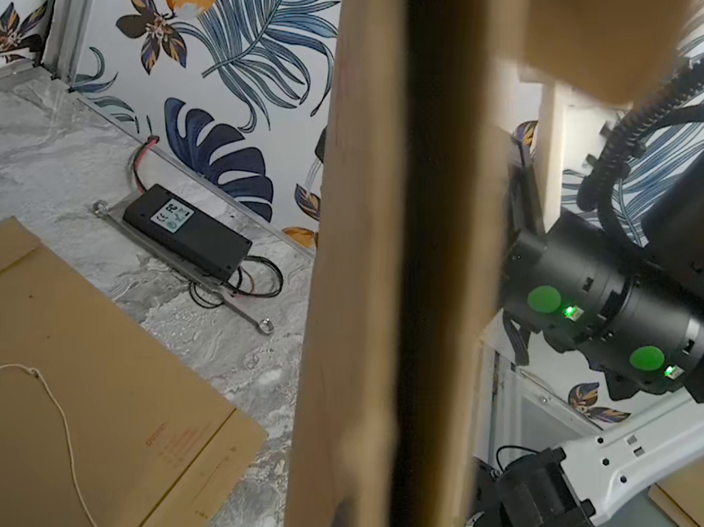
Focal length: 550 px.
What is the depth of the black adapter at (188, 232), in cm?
63.6
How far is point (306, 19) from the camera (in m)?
0.703
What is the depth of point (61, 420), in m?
0.462
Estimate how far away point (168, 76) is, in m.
0.794
